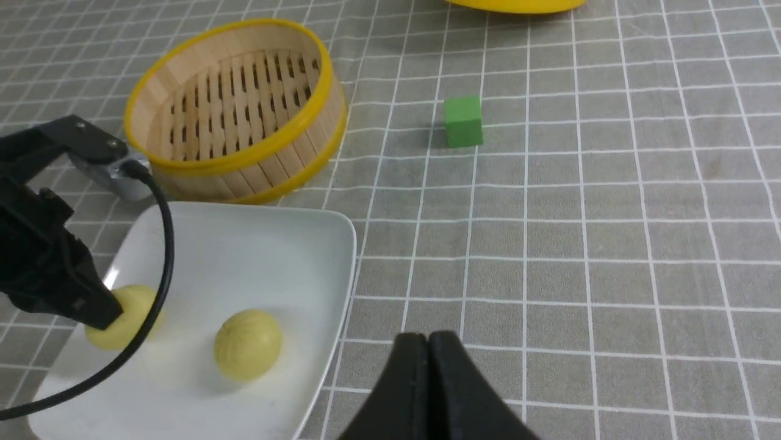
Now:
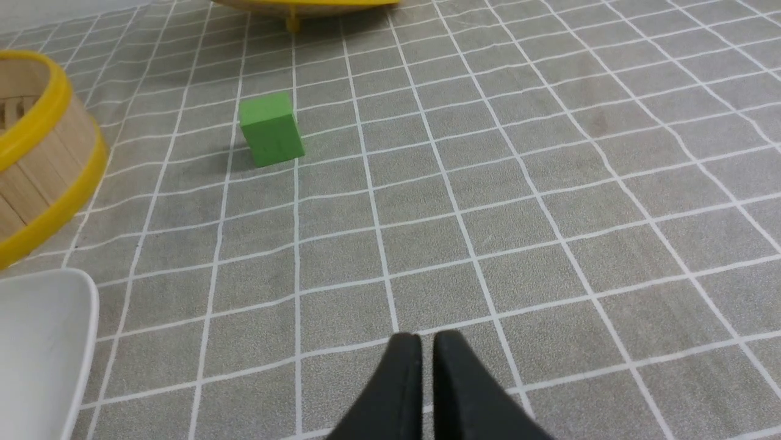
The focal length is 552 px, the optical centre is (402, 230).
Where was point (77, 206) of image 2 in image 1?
[331, 155]
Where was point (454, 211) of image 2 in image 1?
[581, 219]
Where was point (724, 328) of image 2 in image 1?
[733, 349]
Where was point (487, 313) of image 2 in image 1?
[584, 300]
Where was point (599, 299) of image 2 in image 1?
[660, 310]
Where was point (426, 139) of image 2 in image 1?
[575, 149]
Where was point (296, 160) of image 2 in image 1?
[477, 147]
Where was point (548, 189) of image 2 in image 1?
[655, 217]
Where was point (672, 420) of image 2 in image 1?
[675, 394]
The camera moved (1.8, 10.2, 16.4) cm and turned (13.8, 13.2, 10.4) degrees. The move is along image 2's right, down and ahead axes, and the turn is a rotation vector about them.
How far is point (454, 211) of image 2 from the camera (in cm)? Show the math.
Match in image 1: (581, 219)
Lens distortion: small
Without the rotation = (581, 219) rotated by (-13.8, -13.2, -10.4) degrees = (457, 331)
Parallax in y = 331 - 211 = 120 px
Pixels from centre = 331 - 230 = 101 px
Depth = (focal length · move down - pixels from centre · move ahead) / parallax = (552 · 10.2 - 101 · 16.4) / 120 = (5630.4 - 1656.4) / 120 = 3974 / 120 = 33.1 cm
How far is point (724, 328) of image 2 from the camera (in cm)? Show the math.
Match in image 1: (733, 349)
Lens distortion: small
Without the rotation = (733, 349) rotated by (-13.8, -13.2, -10.4) degrees = (621, 426)
Parallax in x = 621 - 724 = -103 px
Pixels from centre = 621 - 402 = 219 px
Depth = (focal length · move right - pixels from centre · move ahead) / parallax = (552 · 1.8 - 219 · 16.4) / (-103) = (993.6 - 3591.6) / (-103) = -2598 / (-103) = 25.2 cm
